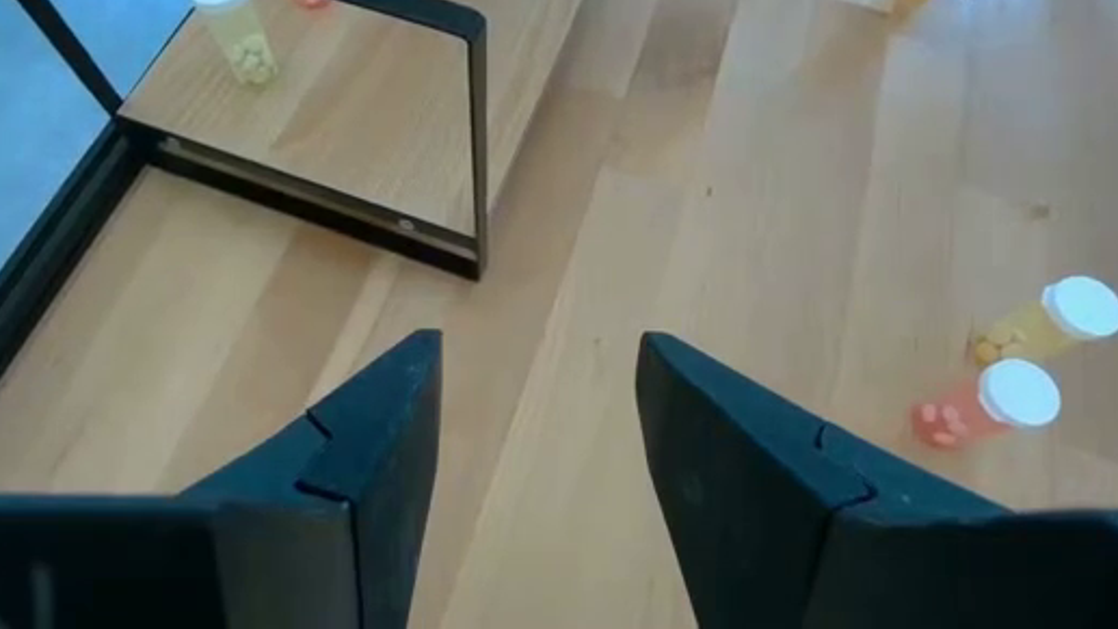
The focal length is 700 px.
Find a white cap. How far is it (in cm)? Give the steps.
Pixel: (1019, 394)
Opposite edges: (1020, 359), (1020, 426)
Span in the image = 426 - 359 = 67 px
True span ~ 2.8 cm
Distance = focal length * true span / span in the image = 700 * 2.8 / 67 = 29.3 cm
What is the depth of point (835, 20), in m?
0.451
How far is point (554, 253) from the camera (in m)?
0.375
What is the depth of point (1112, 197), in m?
0.390
